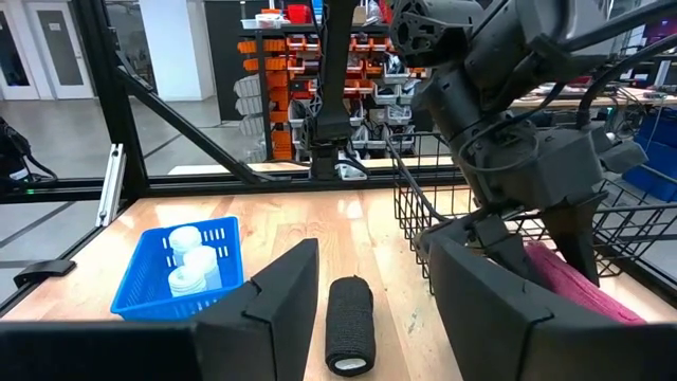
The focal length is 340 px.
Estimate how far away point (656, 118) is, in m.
2.367
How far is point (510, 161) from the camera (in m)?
0.234
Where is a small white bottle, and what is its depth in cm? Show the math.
Pixel: (184, 237)
Edges: (173, 248), (201, 240)
Apparent size = √((201 − 173)² + (248 − 240)²) = 29 px
True size ≈ 3.2 cm
Distance from the camera = focal length × true size ÷ apparent size = 340 × 3.2 ÷ 29 = 37.5 cm
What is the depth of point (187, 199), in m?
0.645
